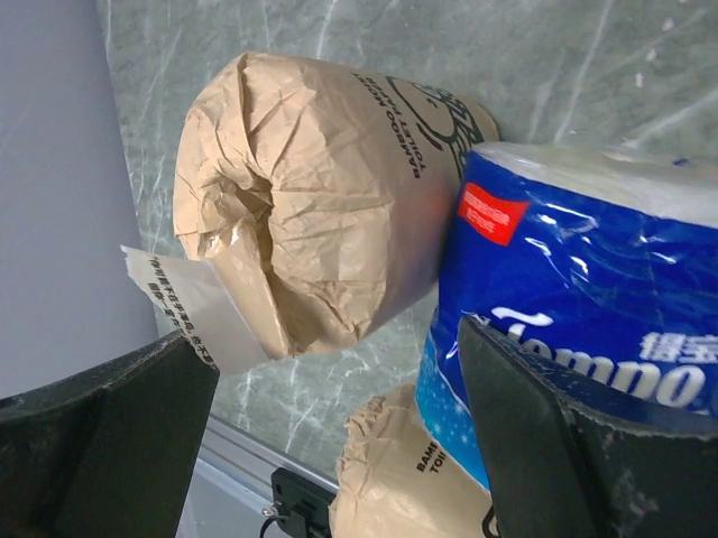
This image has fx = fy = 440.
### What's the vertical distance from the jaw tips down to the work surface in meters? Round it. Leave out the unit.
0.11

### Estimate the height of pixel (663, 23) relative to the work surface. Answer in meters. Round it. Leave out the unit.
0.00

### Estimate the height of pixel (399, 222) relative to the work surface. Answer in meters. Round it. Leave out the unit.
0.11

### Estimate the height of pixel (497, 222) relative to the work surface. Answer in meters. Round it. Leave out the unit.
0.10

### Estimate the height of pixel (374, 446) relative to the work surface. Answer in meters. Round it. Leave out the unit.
0.08

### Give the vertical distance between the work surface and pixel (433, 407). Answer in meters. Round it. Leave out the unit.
0.09

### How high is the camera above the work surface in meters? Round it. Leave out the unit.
0.22

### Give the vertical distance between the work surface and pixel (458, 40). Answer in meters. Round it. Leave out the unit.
0.00

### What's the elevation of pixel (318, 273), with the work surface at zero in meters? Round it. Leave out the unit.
0.13

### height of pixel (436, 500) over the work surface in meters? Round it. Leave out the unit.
0.09

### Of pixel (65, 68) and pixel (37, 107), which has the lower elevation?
pixel (65, 68)

